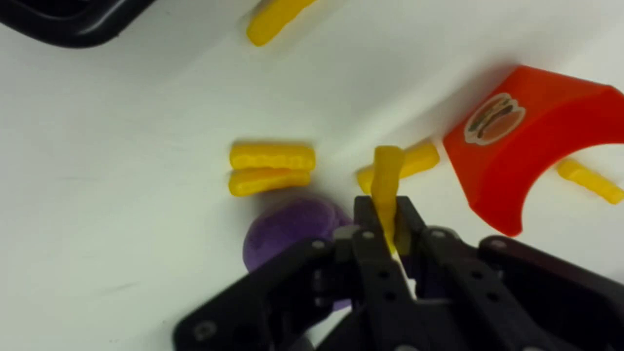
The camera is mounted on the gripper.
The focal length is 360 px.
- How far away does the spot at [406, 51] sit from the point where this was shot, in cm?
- About 20.1 cm
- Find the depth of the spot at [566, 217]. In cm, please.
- About 27.7 cm
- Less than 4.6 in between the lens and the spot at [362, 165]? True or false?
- False
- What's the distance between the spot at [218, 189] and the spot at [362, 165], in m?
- About 0.102 m
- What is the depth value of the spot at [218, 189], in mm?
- About 249 mm
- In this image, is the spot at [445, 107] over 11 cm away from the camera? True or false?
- True
